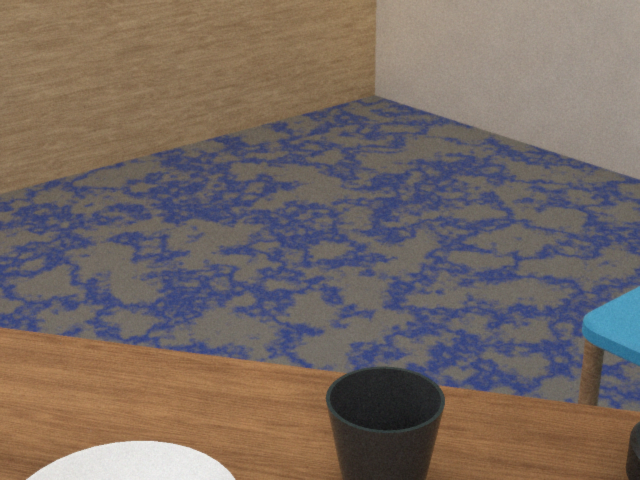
What is the distance between the camera and the surface at (29, 261)?
A: 10.17 meters
B: 5.25 meters
C: 19.68 meters
D: 2.71 meters

D

How far away from the viewer does the surface at (550, 46) sit?
A: 3.33 meters
B: 4.90 meters
C: 7.22 meters

A

I'd like the distance from the camera to the cup at (384, 410).
A: 0.79 meters
B: 8.11 meters
C: 3.73 meters
D: 1.72 meters

A

Calculate the distance from the surface at (376, 151) to the cup at (384, 410).
A: 1.76 meters
B: 1.14 meters
C: 4.17 meters
D: 2.71 meters

D

Is the separation between the surface at (246, 142) and the camera under 2.7 meters?
A: Yes
B: No

B

Which of the two, the surface at (376, 151) or the surface at (398, 365), is further from the camera?
A: the surface at (376, 151)
B: the surface at (398, 365)

A

